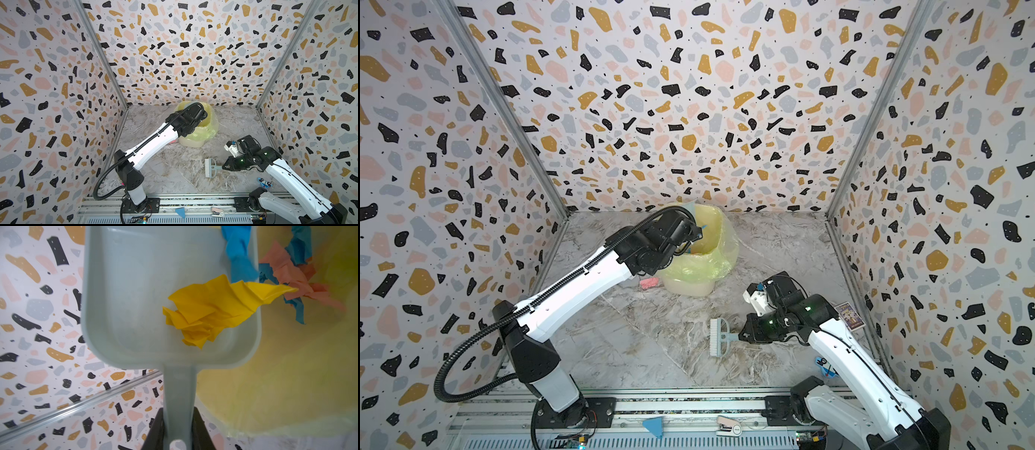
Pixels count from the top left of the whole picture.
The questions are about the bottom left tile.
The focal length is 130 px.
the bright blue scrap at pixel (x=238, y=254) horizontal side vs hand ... right
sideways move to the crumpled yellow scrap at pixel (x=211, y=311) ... right 32 mm
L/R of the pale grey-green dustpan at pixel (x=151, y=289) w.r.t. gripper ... left
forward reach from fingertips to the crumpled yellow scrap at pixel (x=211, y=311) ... 50 mm
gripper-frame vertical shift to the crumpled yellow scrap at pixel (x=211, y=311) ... up 62 mm
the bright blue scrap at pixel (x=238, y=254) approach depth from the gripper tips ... 73 mm
